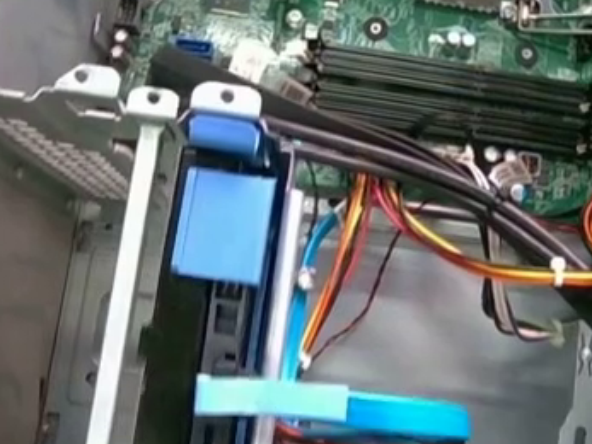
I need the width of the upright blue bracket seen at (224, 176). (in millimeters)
22 mm.
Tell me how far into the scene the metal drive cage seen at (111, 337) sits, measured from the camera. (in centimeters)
16.2 cm.
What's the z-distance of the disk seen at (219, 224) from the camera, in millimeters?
165 mm.
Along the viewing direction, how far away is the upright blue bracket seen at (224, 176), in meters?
0.167 m.
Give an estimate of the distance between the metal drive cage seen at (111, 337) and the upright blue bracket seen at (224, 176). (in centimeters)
4.7 cm.
